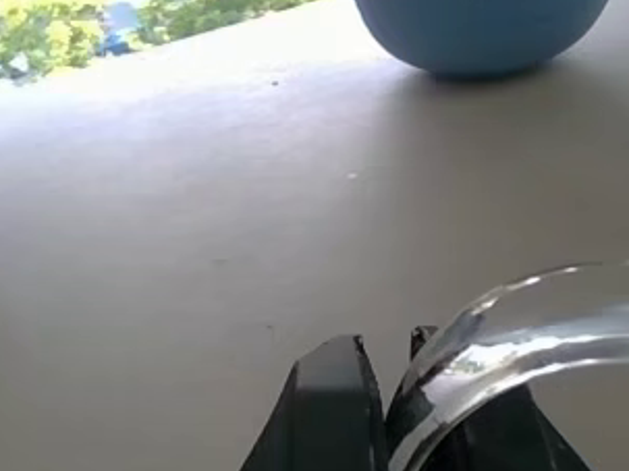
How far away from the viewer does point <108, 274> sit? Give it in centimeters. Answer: approximately 27.4 cm
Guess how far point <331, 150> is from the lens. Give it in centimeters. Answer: approximately 34.6 cm
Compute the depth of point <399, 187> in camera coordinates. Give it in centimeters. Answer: approximately 30.8 cm
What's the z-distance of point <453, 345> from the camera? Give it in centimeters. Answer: approximately 8.5 cm
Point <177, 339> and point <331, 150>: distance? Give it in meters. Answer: approximately 0.138 m
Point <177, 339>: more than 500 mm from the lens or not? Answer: no
